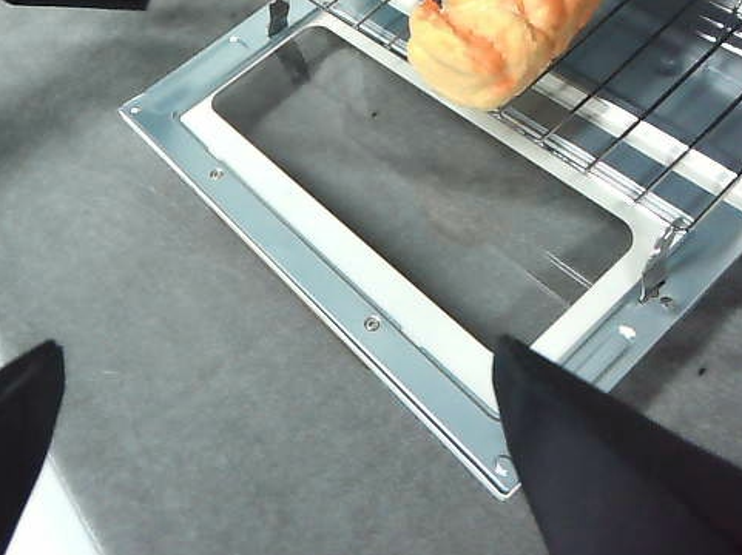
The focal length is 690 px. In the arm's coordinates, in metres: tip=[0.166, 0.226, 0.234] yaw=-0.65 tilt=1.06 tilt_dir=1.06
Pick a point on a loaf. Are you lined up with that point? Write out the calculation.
Loaf: at (514, 6)
Spot straight below the gripper: below the picture
Offset right in the picture ≈ 0.080 m
Offset up in the picture ≈ 0.188 m
Picture right, in the arm's axes = (cos(yaw), sin(yaw)) = (cos(-0.65), sin(-0.65)) = (0.796, -0.605)
Picture up, in the arm's axes = (-sin(yaw), cos(yaw)) = (0.605, 0.796)
Move = offset right × picture right + offset up × picture up = 0.080 × (0.796, -0.605) + 0.188 × (0.605, 0.796) = (0.177, 0.101) m
Target = tip + move = (0.166, 0.226) + (0.177, 0.101) = (0.343, 0.327) m
Length of the move = √(0.177² + 0.101²) = 0.204 m
Lined up (within 0.02 m)? 0.204 ≥ 0.02, so no
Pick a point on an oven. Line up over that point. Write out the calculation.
Oven: at (565, 219)
Spot straight below the gripper: below the picture
Offset right in the picture ≈ 0.104 m
Offset up in the picture ≈ 0.163 m
Picture right, in the arm's axes = (cos(yaw), sin(yaw)) = (cos(-0.65), sin(-0.65)) = (0.796, -0.605)
Picture up, in the arm's axes = (-sin(yaw), cos(yaw)) = (0.605, 0.796)
Move = offset right × picture right + offset up × picture up = 0.104 × (0.796, -0.605) + 0.163 × (0.605, 0.796) = (0.181, 0.067) m
Target = tip + move = (0.166, 0.226) + (0.181, 0.067) = (0.347, 0.293) m
Length of the move = √(0.181² + 0.067²) = 0.193 m
Already lined up (within 0.02 m)? 0.193 ≥ 0.02, so no
